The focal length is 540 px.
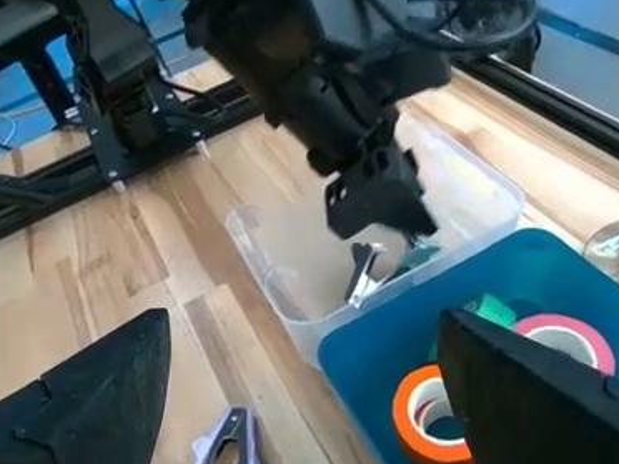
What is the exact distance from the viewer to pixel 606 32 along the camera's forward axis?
2.227 m

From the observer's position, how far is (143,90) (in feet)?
1.992

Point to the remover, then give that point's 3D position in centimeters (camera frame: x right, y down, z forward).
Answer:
(370,271), at (4.9, 3.3, 45.0)

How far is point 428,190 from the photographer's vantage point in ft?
1.737

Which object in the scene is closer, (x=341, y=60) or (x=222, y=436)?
(x=341, y=60)

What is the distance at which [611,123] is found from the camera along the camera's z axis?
0.528 metres

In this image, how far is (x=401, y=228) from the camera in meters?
0.379

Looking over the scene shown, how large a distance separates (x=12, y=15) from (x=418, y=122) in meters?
0.784

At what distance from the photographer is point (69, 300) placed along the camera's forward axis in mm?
511

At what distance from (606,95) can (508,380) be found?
7.186 feet

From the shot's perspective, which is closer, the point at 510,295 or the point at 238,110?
the point at 510,295

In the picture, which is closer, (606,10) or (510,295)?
(510,295)

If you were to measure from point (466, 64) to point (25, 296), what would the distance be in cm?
55.4

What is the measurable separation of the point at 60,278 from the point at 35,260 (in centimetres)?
5.1

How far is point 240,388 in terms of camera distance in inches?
16.37

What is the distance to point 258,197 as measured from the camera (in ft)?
1.858

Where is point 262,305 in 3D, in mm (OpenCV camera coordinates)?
(-43, 64, 468)

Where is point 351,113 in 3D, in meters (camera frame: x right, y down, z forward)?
(0.026, -0.076, 0.349)
